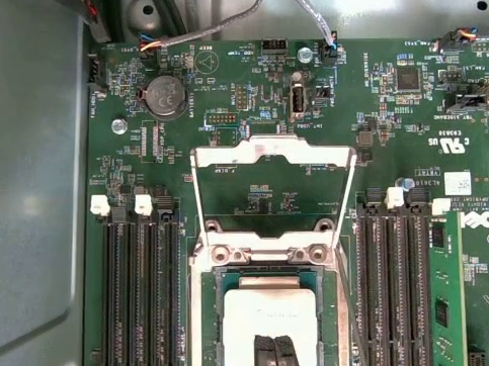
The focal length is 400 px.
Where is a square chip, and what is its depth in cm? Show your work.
Location: (407, 76)
Opposite edges: (408, 66), (408, 91)
Span in the image = 91 − 66 = 25 px
True span ≈ 1.3 cm
Depth = focal length × true span ÷ span in the image = 400 × 1.3 ÷ 25 = 20.8 cm
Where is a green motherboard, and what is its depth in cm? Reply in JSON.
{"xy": [457, 288], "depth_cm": 16.5}
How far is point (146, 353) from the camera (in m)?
0.191
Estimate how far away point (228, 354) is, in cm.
18.4
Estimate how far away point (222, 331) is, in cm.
19.1
